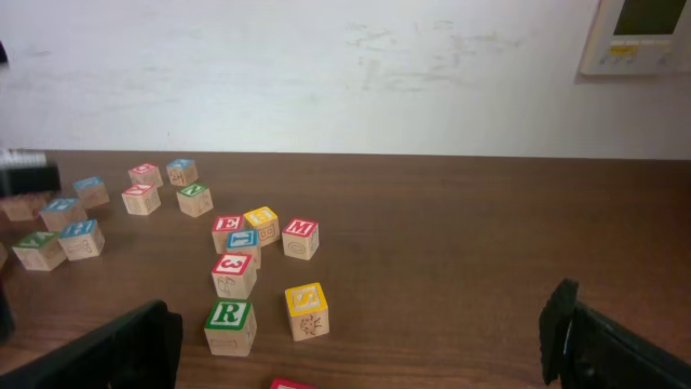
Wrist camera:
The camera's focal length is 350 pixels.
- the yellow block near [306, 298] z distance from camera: 289 mm
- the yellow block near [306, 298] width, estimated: 30 mm
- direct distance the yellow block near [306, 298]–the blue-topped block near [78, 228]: 279 mm
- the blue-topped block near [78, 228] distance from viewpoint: 379 mm
